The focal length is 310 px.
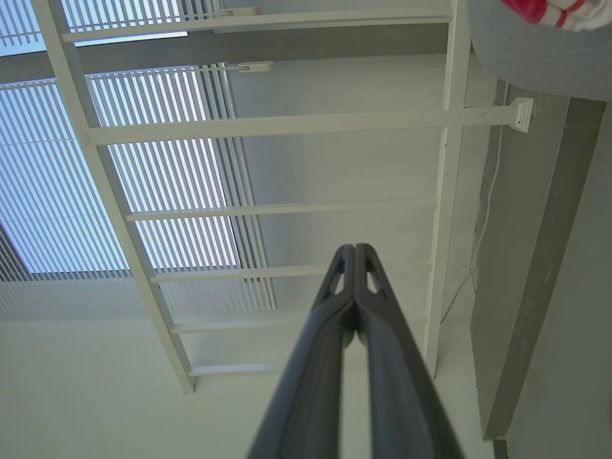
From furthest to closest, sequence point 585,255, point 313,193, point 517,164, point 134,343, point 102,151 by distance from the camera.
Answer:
point 134,343 → point 313,193 → point 102,151 → point 517,164 → point 585,255

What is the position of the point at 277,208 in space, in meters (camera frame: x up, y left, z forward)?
(0.050, 0.068, 0.790)

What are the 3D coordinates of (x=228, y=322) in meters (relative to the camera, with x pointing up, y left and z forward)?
(-0.333, 0.272, 1.157)

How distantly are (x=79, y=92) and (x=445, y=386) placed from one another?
130.0 centimetres

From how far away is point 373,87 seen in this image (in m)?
0.863

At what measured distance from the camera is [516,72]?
0.287m

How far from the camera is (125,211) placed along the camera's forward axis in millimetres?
851

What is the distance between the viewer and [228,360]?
1.098 m

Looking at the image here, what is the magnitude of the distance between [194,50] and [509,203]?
33.47 inches

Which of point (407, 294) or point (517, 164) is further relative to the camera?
point (407, 294)

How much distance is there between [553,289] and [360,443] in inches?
29.04

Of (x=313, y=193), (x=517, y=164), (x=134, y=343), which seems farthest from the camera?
(x=134, y=343)

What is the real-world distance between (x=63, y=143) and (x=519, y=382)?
4.969ft

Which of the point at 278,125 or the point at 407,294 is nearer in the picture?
the point at 278,125

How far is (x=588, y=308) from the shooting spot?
55.3 centimetres

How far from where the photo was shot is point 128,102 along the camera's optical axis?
33.91 inches

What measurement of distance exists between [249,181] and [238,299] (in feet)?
1.438

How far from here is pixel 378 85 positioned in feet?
2.819

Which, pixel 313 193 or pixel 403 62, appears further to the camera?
pixel 313 193

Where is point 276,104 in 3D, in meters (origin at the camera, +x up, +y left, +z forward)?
(0.357, 0.082, 0.907)

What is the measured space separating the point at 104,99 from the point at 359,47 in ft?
2.209

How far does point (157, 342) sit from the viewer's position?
1.197m

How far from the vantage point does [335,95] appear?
2.900ft
